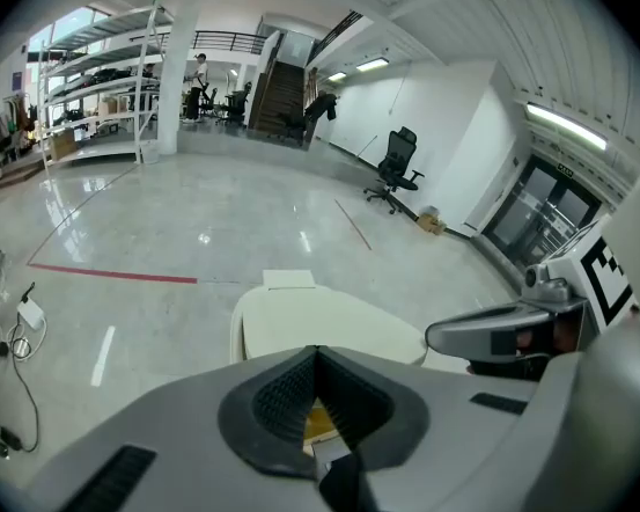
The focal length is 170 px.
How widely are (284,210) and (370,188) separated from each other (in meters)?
2.178

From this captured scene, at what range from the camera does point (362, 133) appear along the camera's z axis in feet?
12.497

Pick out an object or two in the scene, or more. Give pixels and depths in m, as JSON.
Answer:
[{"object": "office chair", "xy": [399, 166], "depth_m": 2.372}]

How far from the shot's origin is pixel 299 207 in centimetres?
150.2

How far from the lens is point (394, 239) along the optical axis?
1.692 metres

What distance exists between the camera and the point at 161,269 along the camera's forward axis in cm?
62.6

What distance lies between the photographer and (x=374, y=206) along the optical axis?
7.540 feet

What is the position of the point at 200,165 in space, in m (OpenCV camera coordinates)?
(-1.369, -1.077, 1.669)

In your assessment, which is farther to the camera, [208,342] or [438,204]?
[438,204]

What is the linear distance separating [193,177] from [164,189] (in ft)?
1.158

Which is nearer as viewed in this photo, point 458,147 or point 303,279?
point 303,279

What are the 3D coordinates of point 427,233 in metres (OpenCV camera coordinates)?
(1.572, -0.341, 2.346)

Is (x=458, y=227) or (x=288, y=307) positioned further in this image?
(x=458, y=227)

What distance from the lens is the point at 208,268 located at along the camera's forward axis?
73.1 centimetres

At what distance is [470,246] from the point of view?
3100 mm

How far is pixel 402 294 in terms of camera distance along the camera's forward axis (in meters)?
1.060

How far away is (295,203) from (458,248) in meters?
2.718

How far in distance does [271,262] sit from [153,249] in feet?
2.070
